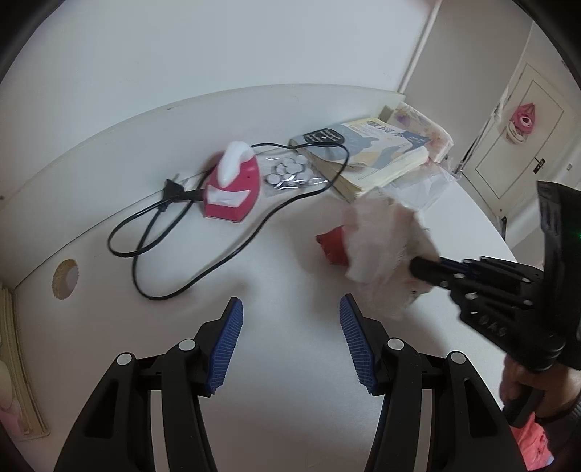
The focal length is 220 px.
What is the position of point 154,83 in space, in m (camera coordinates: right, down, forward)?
(-0.130, -0.161, 0.141)

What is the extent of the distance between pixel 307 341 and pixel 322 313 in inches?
1.16

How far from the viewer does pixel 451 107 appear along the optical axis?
305 mm

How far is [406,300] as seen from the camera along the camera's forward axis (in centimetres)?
16.8

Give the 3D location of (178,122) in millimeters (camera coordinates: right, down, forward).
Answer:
(-115, -134, 185)

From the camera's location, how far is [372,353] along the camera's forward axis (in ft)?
0.241

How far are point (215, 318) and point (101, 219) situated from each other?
0.186 m

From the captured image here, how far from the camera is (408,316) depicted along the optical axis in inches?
8.25

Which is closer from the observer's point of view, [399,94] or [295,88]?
[295,88]

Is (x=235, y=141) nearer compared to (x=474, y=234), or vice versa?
(x=235, y=141)

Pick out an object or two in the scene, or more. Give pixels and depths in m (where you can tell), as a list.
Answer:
- table [254,254]: 0.216 m
- looped black cord [147,247]

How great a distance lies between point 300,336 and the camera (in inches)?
7.22

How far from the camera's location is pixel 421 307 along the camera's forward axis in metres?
0.217

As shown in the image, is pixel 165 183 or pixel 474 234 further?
pixel 474 234

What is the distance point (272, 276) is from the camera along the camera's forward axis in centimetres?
20.8

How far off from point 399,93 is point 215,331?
1.853 feet

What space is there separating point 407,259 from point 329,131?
258 mm

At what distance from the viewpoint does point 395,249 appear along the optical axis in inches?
6.29
